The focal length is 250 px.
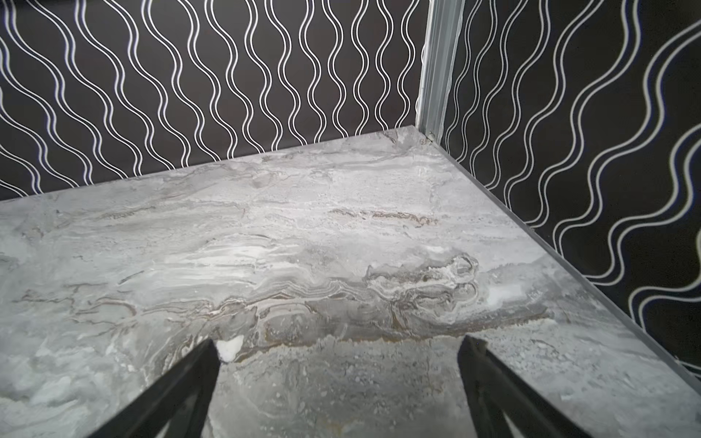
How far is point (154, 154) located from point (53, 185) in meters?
0.179

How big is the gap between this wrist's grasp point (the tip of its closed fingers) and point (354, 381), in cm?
9.5

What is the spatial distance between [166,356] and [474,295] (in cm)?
25.2

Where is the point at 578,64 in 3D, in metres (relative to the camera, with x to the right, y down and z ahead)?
(0.223, -0.128, 0.227)

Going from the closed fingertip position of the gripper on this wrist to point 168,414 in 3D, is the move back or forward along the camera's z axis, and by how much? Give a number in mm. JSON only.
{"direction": "back", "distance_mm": 26}

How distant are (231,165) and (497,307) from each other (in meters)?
0.395

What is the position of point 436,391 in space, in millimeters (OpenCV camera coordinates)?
(64, 110, 160)

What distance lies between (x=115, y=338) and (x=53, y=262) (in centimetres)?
16.0

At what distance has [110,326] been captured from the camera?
21.4 cm

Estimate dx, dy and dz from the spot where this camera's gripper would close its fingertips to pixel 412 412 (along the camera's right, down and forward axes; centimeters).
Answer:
(4.8, 6.7, 5.9)

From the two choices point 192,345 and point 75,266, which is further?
point 75,266

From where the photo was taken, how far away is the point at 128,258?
27.1 cm

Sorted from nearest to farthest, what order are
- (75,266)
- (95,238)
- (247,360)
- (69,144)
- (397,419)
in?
(397,419) → (247,360) → (75,266) → (95,238) → (69,144)

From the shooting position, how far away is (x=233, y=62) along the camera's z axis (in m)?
0.379

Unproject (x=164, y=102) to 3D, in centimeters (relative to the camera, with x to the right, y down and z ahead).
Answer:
(-27.7, -16.6, 39.1)

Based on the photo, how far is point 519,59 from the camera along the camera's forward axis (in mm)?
285

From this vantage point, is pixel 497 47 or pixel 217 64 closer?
pixel 497 47

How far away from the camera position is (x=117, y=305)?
0.228 m

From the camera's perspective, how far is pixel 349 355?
7.13 inches

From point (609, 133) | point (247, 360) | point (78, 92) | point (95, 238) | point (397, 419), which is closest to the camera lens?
point (397, 419)

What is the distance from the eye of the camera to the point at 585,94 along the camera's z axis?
0.740 ft

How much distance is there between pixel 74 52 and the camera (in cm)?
33.8

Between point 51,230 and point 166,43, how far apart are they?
0.282 metres

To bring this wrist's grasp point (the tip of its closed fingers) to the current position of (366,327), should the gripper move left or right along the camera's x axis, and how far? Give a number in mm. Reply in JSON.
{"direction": "right", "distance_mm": 24}

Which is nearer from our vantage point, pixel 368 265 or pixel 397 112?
pixel 368 265

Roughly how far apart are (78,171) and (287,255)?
441 millimetres

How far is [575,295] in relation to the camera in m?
0.198
